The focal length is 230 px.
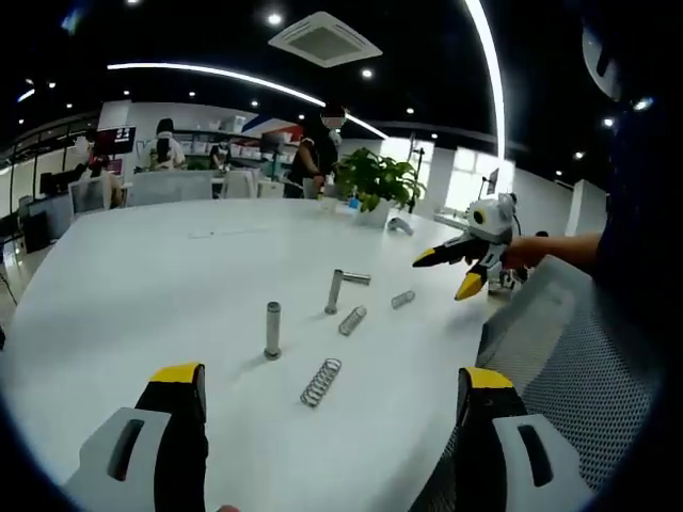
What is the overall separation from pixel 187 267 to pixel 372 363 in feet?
1.058

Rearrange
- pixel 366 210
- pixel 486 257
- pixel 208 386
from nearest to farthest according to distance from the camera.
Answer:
pixel 208 386
pixel 486 257
pixel 366 210

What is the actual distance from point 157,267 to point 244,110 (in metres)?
5.015

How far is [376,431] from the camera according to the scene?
0.140 meters

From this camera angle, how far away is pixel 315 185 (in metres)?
1.476

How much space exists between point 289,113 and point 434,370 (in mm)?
5465

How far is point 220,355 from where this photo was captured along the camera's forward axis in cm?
18.1

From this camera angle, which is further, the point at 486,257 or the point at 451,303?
the point at 451,303

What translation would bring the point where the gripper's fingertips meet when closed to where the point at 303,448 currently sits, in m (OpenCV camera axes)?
(-0.027, 0.069, 0.002)

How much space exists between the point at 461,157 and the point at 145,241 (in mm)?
5298

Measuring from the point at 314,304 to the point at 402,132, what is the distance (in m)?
5.541

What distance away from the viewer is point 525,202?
10.312ft

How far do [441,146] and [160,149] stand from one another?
5151 millimetres

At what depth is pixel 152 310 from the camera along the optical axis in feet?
0.660

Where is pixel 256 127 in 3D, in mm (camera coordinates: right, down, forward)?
(-1781, -3061, 4123)

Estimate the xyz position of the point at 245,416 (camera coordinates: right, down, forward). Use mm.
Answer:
(-68, 113, 131)

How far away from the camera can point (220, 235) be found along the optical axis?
0.504 metres

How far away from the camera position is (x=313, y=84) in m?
3.211

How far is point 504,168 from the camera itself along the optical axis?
132.47 inches

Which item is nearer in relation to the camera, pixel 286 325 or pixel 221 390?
pixel 221 390

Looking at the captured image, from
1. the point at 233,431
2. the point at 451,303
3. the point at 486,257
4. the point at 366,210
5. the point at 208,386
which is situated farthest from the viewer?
the point at 366,210

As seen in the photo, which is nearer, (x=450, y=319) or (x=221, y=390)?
(x=221, y=390)

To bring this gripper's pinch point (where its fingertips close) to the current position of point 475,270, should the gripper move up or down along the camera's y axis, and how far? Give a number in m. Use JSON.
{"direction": "up", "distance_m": 0.051}

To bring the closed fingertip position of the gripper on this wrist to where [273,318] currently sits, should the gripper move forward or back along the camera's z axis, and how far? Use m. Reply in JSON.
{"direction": "forward", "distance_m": 0.061}

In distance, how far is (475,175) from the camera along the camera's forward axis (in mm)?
3816

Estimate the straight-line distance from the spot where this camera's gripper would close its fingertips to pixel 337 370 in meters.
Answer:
0.092

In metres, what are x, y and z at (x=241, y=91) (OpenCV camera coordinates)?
(-1.963, -3.594, 3.323)
